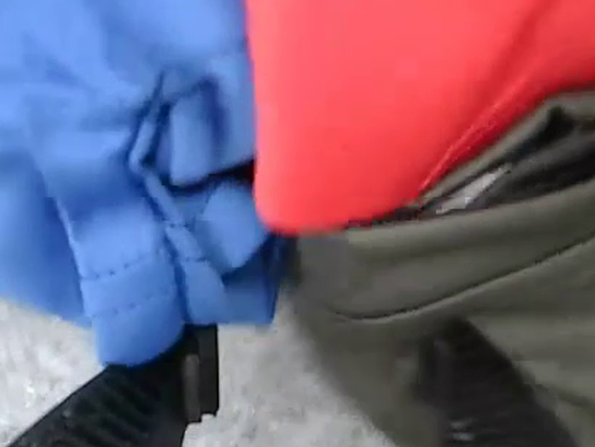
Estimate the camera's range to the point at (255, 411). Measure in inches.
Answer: around 5.7in
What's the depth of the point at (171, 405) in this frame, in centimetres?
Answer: around 10.6cm
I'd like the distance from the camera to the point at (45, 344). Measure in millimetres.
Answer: around 137mm
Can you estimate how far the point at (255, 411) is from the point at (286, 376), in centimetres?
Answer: around 1.1cm
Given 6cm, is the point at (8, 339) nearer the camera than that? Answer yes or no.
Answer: no
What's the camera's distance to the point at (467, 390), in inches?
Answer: around 4.1in
